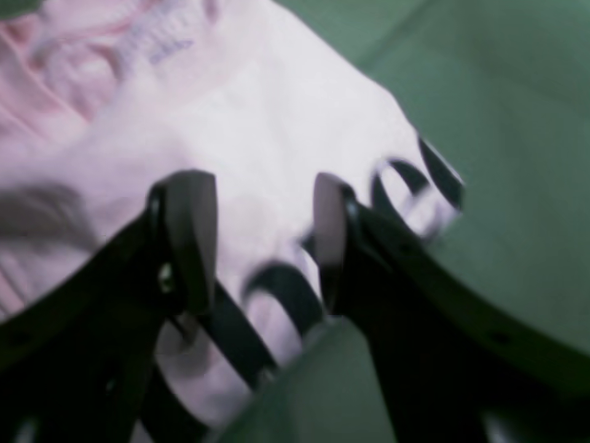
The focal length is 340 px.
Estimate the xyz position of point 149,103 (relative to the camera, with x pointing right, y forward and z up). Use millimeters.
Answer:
(-64, 143, 52)

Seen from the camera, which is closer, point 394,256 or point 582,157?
point 394,256

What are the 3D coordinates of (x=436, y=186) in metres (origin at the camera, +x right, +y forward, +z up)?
(0.066, 0.165, 0.016)

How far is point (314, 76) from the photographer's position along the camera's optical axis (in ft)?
0.54

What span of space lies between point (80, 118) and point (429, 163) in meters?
0.16

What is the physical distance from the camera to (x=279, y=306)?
134mm

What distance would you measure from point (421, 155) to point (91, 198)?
0.15 metres

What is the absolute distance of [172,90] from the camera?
14.7cm

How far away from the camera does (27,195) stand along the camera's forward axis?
12.9cm

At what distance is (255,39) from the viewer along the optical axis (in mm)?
160

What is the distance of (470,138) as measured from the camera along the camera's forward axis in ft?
0.73

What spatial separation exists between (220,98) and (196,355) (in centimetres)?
11.0

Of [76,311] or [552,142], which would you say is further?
[552,142]

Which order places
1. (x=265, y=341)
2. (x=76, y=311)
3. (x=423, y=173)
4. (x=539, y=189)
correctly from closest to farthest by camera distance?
(x=76, y=311) → (x=265, y=341) → (x=423, y=173) → (x=539, y=189)

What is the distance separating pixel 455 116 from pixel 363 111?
0.309 feet

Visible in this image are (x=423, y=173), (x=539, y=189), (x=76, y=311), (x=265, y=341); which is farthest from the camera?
(x=539, y=189)

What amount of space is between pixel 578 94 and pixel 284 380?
0.26m

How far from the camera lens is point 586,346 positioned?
0.22 metres

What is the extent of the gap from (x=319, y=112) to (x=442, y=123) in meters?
0.10

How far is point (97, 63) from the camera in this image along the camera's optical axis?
14.9 centimetres

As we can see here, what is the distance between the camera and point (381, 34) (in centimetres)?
23.0

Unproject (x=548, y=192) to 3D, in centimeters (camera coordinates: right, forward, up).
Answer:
(15.7, 22.5, 1.8)

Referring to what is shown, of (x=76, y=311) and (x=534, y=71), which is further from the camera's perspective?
(x=534, y=71)
